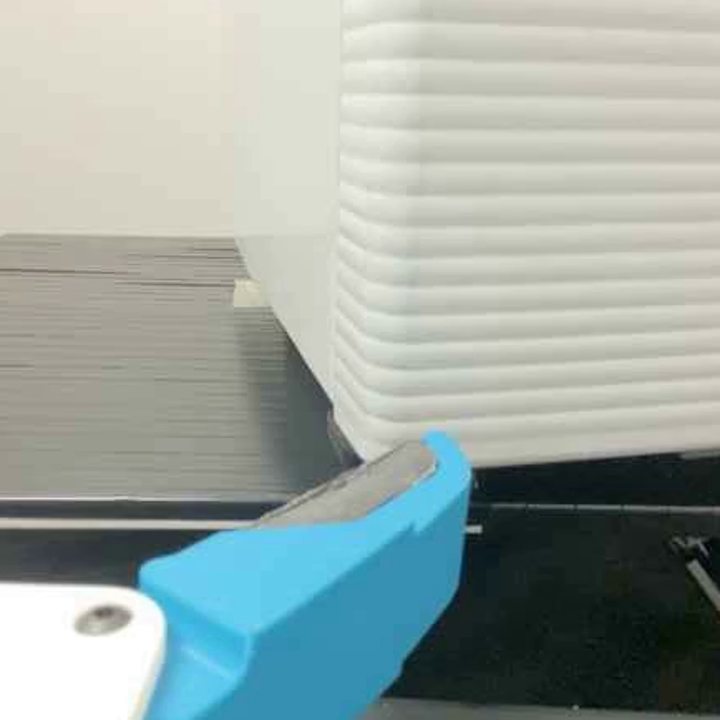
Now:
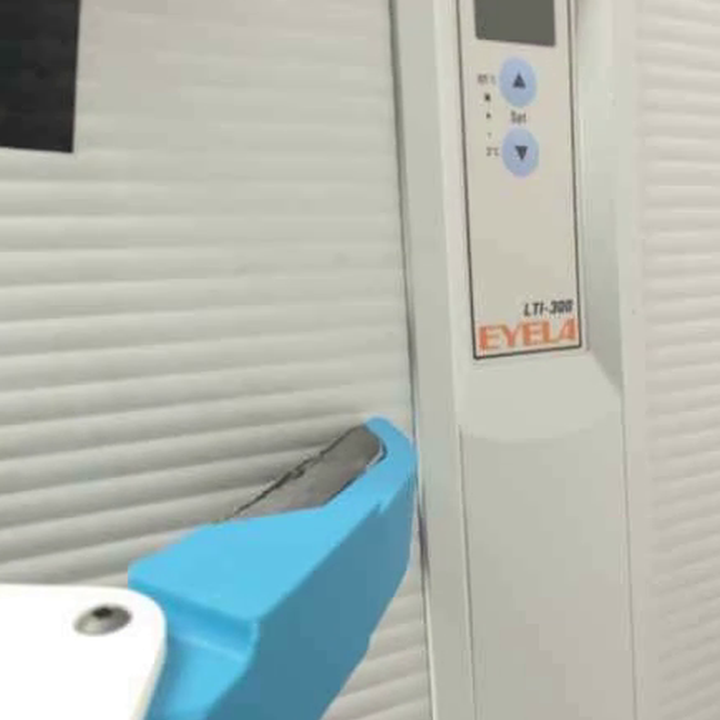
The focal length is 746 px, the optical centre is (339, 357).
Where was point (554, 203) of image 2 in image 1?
out of view
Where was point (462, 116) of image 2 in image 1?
out of view
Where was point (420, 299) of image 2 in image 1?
out of view
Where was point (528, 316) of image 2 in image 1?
out of view
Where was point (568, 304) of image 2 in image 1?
out of view
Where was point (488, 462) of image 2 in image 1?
out of view
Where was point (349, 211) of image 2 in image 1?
out of view
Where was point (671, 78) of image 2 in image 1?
out of view
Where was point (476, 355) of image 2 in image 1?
out of view
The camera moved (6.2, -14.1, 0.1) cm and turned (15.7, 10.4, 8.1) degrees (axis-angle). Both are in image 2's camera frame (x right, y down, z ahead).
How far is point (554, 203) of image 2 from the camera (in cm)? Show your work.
Match in image 1: out of view, so can't triangulate
Estimated depth ≈ 16.7 cm
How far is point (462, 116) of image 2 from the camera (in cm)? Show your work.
Match in image 1: out of view, so can't triangulate
Estimated depth ≈ 15.9 cm
